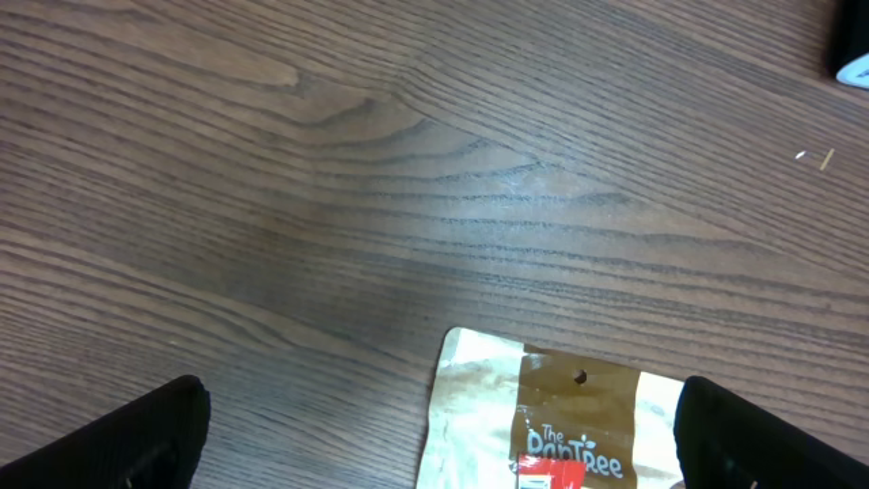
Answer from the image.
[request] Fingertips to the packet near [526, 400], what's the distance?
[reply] 16.7 centimetres
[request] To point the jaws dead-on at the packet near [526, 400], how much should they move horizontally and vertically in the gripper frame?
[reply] 5.0 centimetres to the right and 11.3 centimetres down
